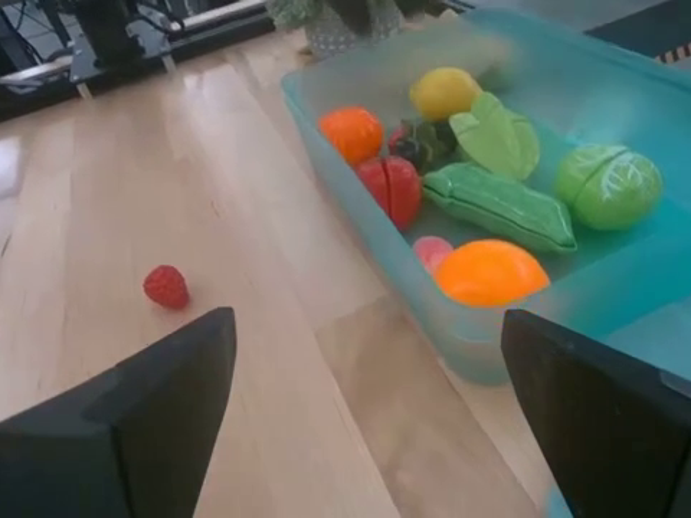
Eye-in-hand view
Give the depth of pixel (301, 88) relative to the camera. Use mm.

~342 mm

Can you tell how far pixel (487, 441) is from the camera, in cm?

~20.3 cm

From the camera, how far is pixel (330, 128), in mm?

~333 mm

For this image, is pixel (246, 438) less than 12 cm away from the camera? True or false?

false

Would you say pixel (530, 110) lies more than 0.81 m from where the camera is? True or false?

false

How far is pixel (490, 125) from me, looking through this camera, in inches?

~11.7 in

